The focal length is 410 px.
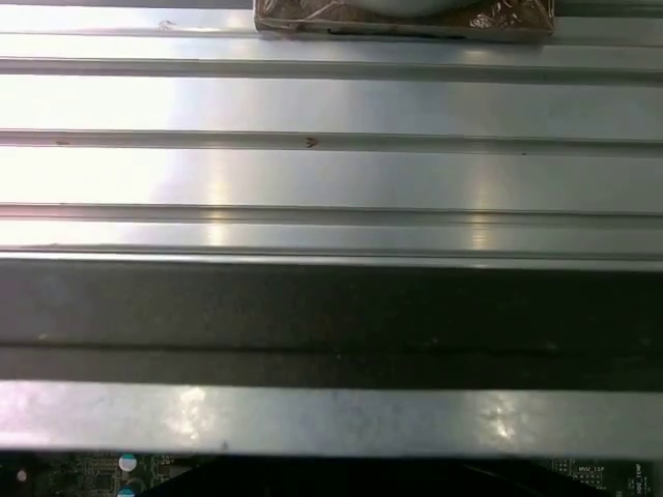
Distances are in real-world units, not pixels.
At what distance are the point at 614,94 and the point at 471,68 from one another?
7.9 centimetres

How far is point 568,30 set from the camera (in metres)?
0.222

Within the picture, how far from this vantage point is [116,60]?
22.1 centimetres

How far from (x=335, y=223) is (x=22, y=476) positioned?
0.599 feet

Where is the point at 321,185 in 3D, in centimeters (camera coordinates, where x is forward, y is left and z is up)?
(22.1, 0.4, 3.6)

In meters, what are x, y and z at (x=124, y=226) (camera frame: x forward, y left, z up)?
(0.220, 0.110, 0.015)

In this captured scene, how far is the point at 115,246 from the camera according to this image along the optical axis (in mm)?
219

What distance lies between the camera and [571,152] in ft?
0.730

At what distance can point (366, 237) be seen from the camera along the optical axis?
0.723 feet

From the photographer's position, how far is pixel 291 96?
0.221 meters

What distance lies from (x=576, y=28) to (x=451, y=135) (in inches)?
3.65

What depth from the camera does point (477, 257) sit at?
8.71 inches

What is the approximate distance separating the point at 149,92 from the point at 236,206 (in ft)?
0.256

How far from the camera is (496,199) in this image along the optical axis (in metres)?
0.220

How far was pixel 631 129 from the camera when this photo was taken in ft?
0.717

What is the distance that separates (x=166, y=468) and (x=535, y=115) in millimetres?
255

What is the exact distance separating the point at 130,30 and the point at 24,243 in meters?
0.129

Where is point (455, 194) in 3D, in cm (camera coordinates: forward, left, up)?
(22.1, -6.8, 3.2)
